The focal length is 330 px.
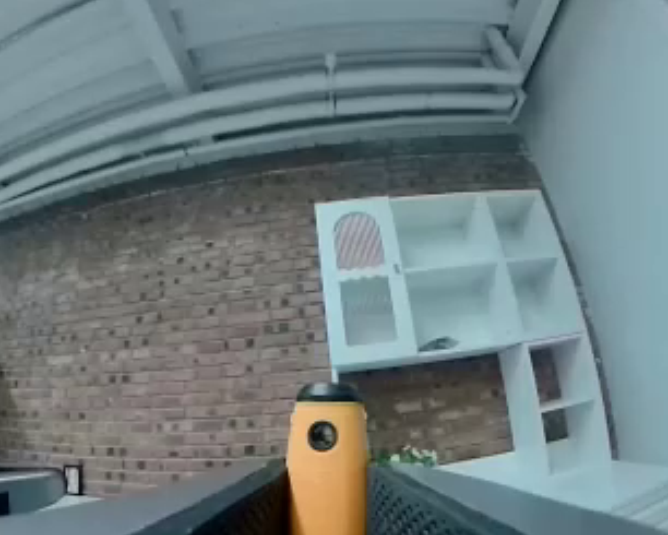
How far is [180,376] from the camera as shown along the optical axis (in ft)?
4.544

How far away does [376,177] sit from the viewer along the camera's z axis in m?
1.776

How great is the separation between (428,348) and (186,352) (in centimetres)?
108.2

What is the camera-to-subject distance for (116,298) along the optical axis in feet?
5.114

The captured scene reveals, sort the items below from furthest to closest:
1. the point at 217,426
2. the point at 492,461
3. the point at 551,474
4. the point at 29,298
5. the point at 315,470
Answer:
the point at 29,298
the point at 217,426
the point at 492,461
the point at 551,474
the point at 315,470

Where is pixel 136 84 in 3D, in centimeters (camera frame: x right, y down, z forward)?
(-114.5, -110.2, 166.9)

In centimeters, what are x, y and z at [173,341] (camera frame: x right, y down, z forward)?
(-76.9, 34.4, 145.4)

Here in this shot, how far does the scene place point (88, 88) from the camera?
1.591 m

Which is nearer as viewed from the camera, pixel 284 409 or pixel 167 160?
pixel 284 409

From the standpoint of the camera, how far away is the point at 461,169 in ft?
5.855

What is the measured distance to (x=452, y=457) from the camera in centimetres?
120.1

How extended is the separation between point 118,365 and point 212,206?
0.968 m

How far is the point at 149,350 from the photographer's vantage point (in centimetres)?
144.1

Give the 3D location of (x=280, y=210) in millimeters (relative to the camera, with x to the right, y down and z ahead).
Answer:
(-279, -300, 1716)

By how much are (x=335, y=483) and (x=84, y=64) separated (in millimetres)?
2295

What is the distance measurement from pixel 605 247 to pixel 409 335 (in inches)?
40.50

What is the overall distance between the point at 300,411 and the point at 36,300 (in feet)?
7.622

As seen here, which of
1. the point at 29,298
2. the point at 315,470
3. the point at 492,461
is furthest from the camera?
the point at 29,298

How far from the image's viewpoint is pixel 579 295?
1429 millimetres

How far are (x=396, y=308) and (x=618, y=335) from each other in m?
1.035

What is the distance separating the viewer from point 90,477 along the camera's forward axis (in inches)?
46.76

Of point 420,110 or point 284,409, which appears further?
point 420,110

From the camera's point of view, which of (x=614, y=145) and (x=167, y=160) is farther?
(x=167, y=160)
